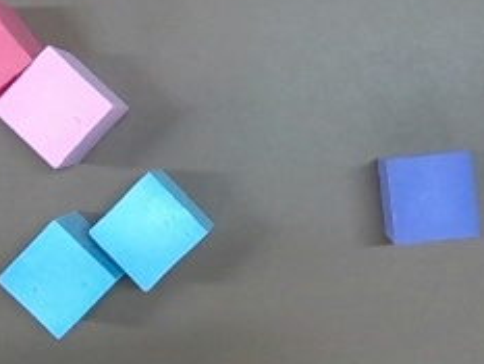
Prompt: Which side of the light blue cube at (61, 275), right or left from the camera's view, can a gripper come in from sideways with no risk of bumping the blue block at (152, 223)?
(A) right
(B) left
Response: B

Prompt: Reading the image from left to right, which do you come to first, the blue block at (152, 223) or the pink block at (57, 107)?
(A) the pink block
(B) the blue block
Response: A

